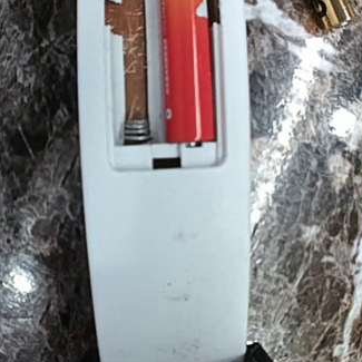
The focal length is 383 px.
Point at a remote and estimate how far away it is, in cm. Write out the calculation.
Pixel: (169, 258)
Opposite edges: (80, 162), (248, 158)
Apparent size = sqrt((248 - 80)^2 + (162 - 158)^2) = 168 px
Actual size ≈ 3.4 cm
Depth = focal length * actual size / apparent size = 383 * 3.4 / 168 = 7.8 cm
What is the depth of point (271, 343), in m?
0.10
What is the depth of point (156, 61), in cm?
7.8
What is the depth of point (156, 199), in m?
0.08
